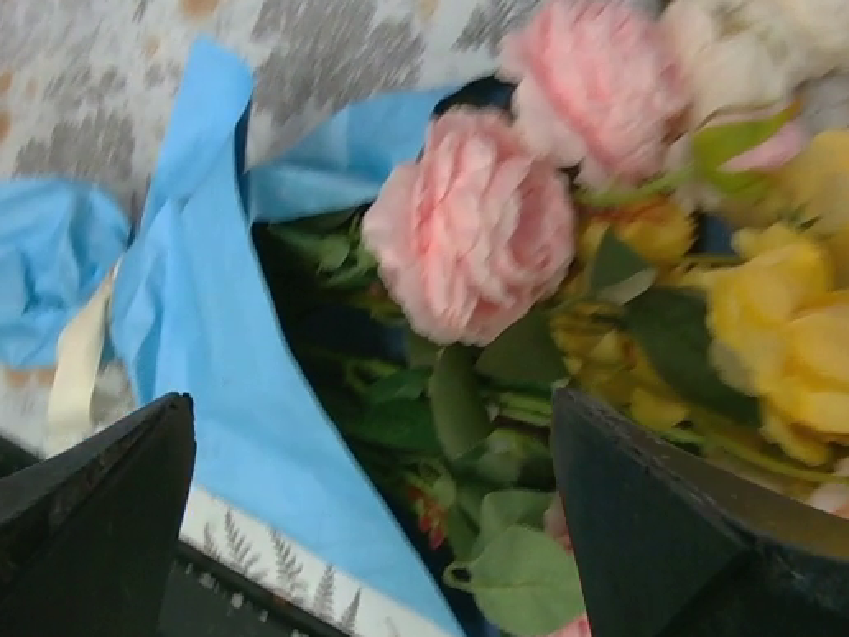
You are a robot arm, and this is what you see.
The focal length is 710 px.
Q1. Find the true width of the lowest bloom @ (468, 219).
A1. roughly 6.5 centimeters

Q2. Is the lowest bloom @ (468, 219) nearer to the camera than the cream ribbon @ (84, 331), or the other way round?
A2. the lowest bloom

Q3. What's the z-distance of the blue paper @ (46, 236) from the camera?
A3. roughly 42.8 centimeters

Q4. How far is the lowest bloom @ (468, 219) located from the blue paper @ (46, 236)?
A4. roughly 30.3 centimeters

